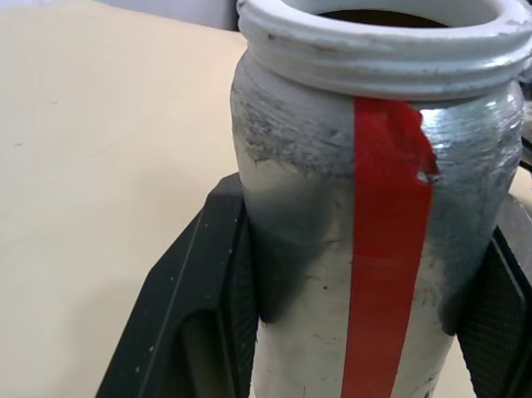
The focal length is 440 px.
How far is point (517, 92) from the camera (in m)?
0.062
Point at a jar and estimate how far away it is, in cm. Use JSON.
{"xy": [378, 113], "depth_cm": 5.4}
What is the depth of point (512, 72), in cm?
5.7
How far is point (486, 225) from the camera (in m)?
0.064
